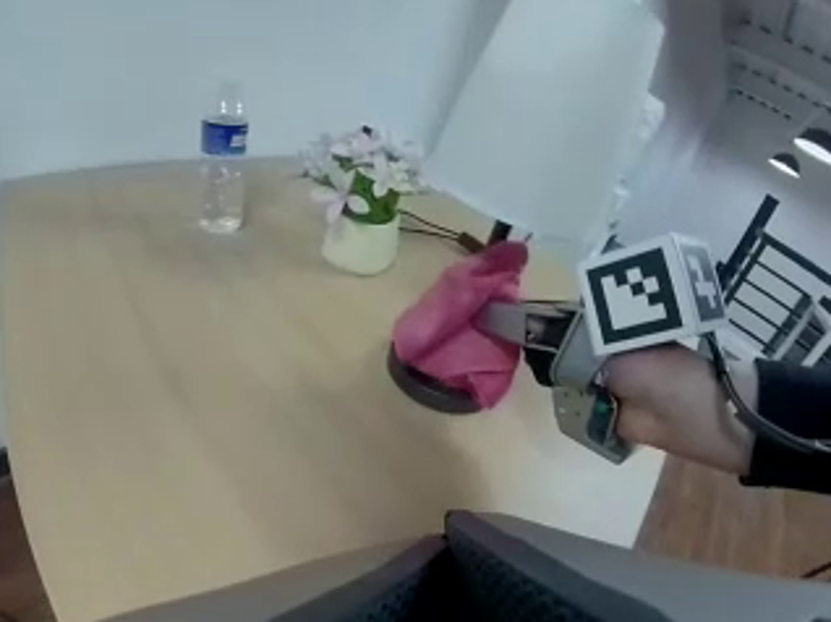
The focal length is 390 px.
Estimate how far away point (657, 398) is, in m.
0.237
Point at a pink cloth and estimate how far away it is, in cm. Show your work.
Pixel: (458, 320)
Opposite edges: (453, 394), (462, 259)
Apparent span = sqrt((462 - 453)^2 + (394 - 259)^2) = 135 px
True span ≈ 13.1 cm
Depth = focal length * true span / apparent span = 390 * 13.1 / 135 = 37.8 cm
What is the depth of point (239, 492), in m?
0.259
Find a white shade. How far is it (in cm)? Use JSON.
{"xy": [552, 108], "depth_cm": 23.9}
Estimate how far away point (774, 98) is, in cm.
362.9
